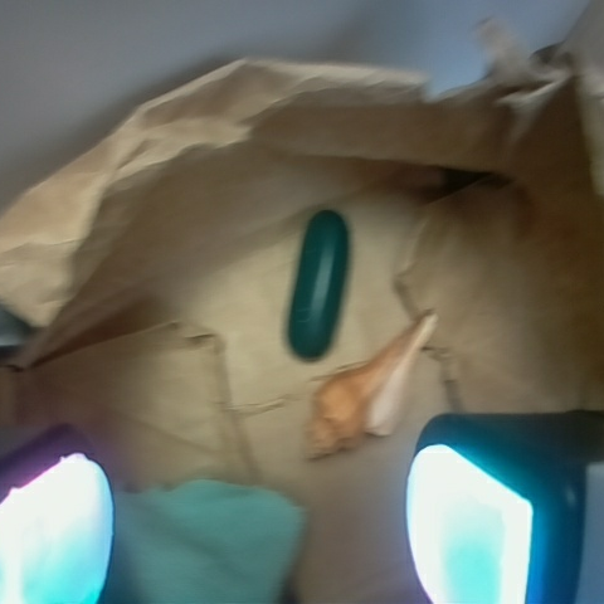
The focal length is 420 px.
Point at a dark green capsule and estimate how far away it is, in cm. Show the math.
Pixel: (316, 283)
Edges: (303, 360), (335, 211)
Apparent span = √((335 − 303)² + (360 − 211)²) = 152 px
Actual span ≈ 7.4 cm
Distance = focal length × actual span ÷ apparent span = 420 × 7.4 ÷ 152 = 20.4 cm
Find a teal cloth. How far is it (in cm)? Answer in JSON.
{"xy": [204, 542], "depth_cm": 16.4}
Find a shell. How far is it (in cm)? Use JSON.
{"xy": [366, 391], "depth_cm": 18.2}
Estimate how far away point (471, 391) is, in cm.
19.7
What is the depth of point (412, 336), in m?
0.20
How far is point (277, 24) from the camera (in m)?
0.13
